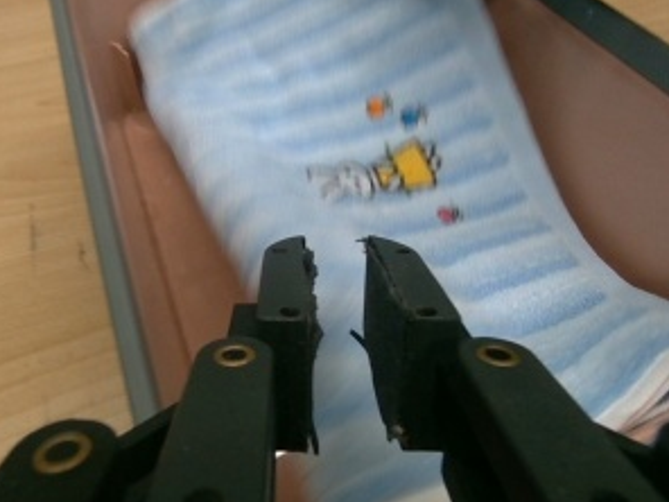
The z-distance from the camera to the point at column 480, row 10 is 238 mm.
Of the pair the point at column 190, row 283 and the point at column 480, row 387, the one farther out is the point at column 190, row 283.
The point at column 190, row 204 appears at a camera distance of 229 mm.
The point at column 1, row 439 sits 162 mm from the camera.
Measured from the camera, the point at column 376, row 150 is 240 mm away.
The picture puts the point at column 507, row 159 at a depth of 232 mm.
